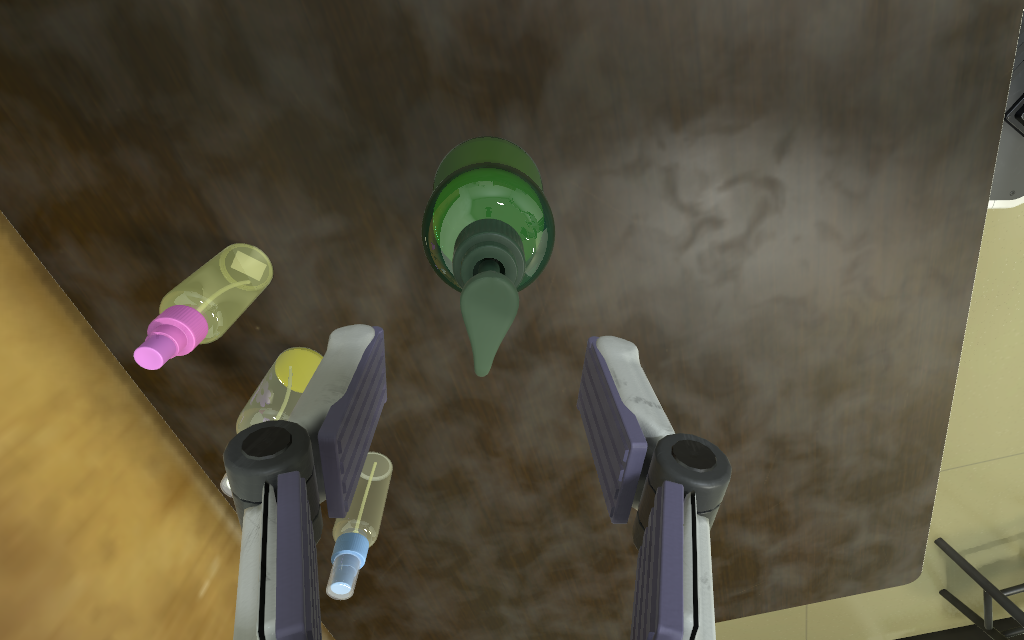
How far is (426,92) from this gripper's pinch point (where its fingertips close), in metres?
0.217

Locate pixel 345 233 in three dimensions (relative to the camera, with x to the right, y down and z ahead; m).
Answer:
(-0.106, -0.055, 0.325)

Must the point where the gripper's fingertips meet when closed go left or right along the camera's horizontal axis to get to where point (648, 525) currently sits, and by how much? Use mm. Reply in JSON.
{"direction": "right", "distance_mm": 34}

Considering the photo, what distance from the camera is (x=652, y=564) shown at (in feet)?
0.272

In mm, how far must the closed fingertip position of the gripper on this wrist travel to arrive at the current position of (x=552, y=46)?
225

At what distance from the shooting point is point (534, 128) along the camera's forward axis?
0.983 ft

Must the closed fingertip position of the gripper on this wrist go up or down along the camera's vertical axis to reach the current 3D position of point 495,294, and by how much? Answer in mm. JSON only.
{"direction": "up", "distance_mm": 28}

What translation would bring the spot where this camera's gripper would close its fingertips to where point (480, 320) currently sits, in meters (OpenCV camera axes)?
(-0.004, -0.019, 0.047)

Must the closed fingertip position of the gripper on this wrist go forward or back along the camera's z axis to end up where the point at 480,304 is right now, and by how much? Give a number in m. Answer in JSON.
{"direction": "forward", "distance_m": 0.044}

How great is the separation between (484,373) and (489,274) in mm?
43

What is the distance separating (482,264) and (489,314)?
0.031m

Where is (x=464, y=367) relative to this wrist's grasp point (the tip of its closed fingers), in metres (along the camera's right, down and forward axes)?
(-0.028, 0.016, 0.242)

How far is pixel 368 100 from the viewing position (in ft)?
0.947

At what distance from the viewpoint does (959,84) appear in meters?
0.298

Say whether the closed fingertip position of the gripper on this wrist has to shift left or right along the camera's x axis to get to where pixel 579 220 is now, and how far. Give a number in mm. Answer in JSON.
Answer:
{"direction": "right", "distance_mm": 51}

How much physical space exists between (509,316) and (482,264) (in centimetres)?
3.2

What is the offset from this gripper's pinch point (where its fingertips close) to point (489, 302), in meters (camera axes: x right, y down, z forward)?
(-0.001, -0.025, 0.043)

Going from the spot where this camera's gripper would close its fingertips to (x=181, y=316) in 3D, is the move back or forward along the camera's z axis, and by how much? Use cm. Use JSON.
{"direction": "forward", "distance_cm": 11.7}

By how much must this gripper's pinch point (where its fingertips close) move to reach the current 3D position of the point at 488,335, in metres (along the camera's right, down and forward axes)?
(-0.001, -0.014, 0.050)

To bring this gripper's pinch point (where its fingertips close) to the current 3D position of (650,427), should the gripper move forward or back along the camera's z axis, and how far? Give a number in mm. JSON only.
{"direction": "back", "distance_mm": 26}
